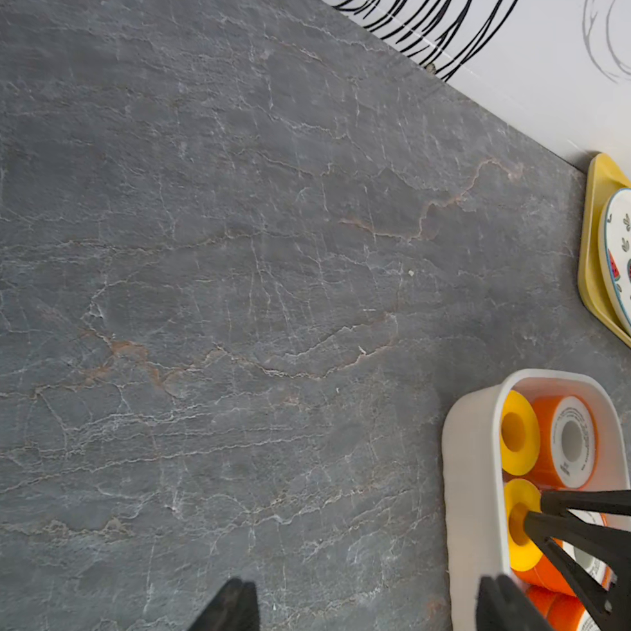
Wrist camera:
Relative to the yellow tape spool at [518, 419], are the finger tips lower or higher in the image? The finger tips are lower in the image.
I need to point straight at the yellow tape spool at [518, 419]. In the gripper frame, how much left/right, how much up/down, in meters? It's 0.115 m right and 0.103 m down in the gripper's frame.
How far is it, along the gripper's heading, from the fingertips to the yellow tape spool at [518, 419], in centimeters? Around 20.7 cm forward.
